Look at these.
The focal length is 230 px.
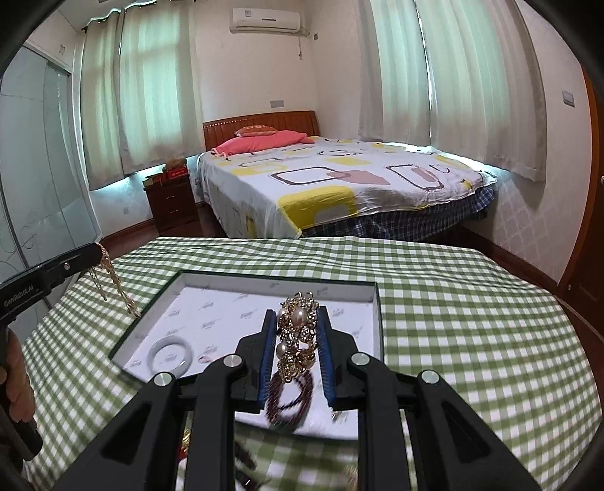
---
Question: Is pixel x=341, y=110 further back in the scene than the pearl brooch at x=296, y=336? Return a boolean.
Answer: True

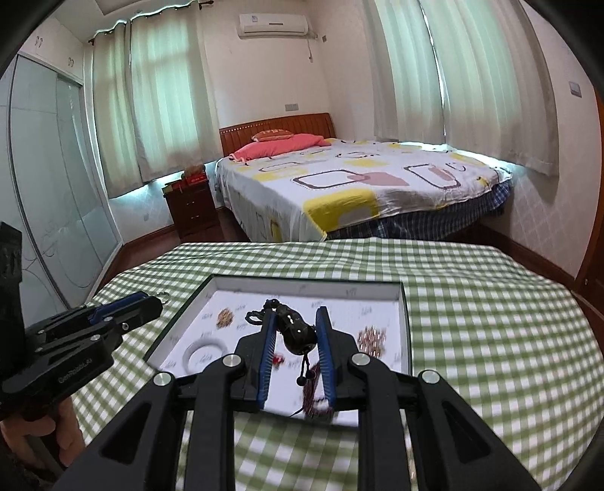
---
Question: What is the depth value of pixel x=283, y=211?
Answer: 26.1 inches

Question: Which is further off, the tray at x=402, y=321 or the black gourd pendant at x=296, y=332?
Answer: The tray

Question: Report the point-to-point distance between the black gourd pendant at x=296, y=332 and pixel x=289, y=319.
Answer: 0.4 inches

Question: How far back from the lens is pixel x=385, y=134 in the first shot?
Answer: 63.4 inches

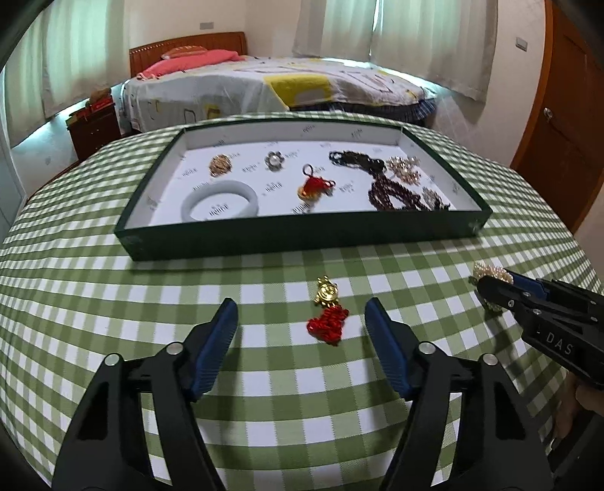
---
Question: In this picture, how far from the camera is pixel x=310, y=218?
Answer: 5.7 inches

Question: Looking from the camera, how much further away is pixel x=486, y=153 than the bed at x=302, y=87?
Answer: 26.8 inches

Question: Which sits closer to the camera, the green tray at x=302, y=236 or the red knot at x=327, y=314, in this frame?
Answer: The red knot

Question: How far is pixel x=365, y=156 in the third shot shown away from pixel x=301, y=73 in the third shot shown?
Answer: 18.1 inches

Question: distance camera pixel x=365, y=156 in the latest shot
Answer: 10.4 inches

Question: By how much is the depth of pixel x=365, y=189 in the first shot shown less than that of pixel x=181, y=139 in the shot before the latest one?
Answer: 52.7 inches

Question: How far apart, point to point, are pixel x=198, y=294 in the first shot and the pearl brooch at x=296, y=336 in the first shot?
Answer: 12.0 inches

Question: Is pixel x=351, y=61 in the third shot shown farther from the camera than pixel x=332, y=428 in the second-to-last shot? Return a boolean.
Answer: True

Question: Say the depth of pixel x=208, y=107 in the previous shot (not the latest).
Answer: 73.1 inches

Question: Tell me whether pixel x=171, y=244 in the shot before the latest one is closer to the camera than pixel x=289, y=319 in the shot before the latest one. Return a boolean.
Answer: False

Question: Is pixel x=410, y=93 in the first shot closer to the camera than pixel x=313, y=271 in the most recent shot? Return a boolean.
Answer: False

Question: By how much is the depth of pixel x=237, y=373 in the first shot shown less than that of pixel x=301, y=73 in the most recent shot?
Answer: 17.9 inches

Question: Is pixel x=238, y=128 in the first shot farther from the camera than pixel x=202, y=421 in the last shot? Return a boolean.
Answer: True

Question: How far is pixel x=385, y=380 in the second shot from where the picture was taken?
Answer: 2.4 inches

